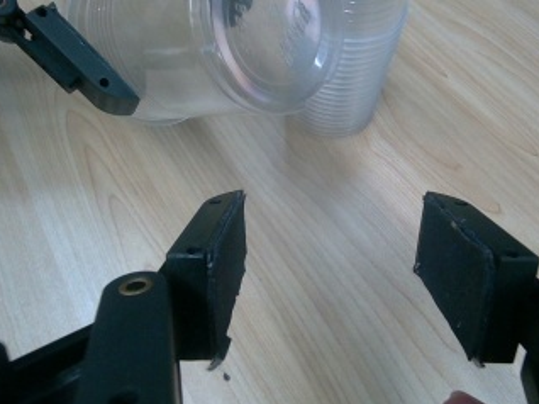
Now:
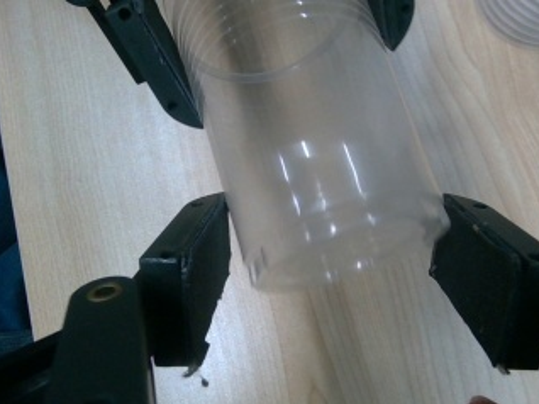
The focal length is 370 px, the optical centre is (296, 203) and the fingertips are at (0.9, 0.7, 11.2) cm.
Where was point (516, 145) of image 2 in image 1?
[353, 205]
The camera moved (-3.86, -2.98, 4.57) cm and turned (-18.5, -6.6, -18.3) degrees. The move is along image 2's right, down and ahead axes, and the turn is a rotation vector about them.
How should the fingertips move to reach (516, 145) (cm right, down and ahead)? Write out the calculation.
Match in image 1: (353, 205)
Lens distortion: small
With the camera's turn undone = (353, 205) rotated by (18.5, 6.6, 18.3) degrees = (417, 109)
Disparity in x = 417 - 516 = -99 px
Pixels from centre = 417 - 296 = 121 px
Depth = (focal length * move right - pixels from centre * move ahead) / disparity = (370 * (-3.86) - 121 * 4.57) / (-99) = (-1428.2 - 552.97) / (-99) = -1981.17 / (-99) = 20.0 cm
Right of the camera = (x - centre x) * depth / focal length = (516 - 296) * 20.0 / 370 = 11.9 cm
Down from the camera = (y - centre y) * depth / focal length = (145 - 203) * 20.0 / 370 = -3.1 cm
From the fingertips = (right, down, depth) - fingertips = (11.9, -3.1, 20.0) - (0.9, 0.7, 11.2) = (11.0, -3.8, 8.8) cm
Would closing now pinch that exact spot? no
